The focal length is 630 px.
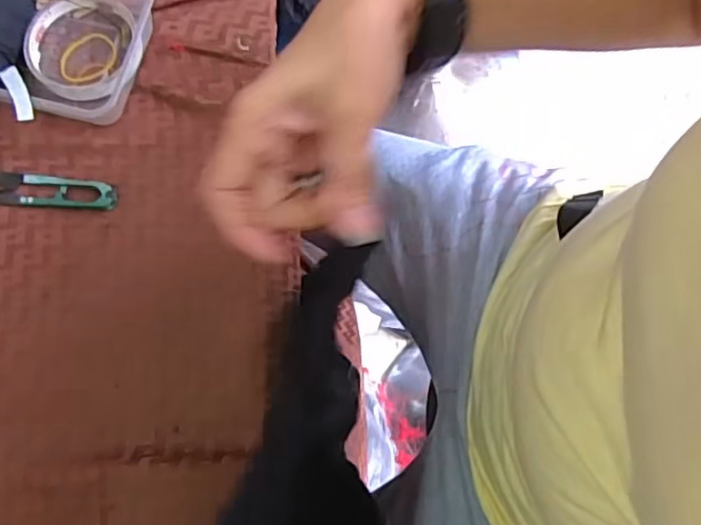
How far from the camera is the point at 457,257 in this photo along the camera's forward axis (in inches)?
21.59

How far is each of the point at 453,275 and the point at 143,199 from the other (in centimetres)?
26.3

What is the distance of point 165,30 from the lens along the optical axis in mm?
507

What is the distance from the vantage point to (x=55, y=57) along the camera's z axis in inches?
19.32

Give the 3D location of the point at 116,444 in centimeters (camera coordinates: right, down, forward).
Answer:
(-15.4, 12.1, 40.6)

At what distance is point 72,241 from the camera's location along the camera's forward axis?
1.489ft

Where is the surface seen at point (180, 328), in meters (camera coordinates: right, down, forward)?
(-0.119, 0.047, 0.437)

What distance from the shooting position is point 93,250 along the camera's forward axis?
17.78 inches

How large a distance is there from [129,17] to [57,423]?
0.31m

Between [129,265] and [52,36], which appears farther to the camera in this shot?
[52,36]

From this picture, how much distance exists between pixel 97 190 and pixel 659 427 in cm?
39.0

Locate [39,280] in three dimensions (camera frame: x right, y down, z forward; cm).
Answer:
(-22.1, 1.3, 44.5)

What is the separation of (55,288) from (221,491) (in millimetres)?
186

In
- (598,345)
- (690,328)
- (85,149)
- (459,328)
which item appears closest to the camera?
(690,328)

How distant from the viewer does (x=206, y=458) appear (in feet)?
1.31

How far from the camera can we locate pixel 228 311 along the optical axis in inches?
17.50

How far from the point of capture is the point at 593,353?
34.9 centimetres

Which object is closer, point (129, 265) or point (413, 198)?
point (129, 265)

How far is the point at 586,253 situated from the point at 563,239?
1.85 inches

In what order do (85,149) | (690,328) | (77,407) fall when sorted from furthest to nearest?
(85,149), (77,407), (690,328)

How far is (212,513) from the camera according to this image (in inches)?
15.25

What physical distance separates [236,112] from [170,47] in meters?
0.24

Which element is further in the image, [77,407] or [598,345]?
[77,407]
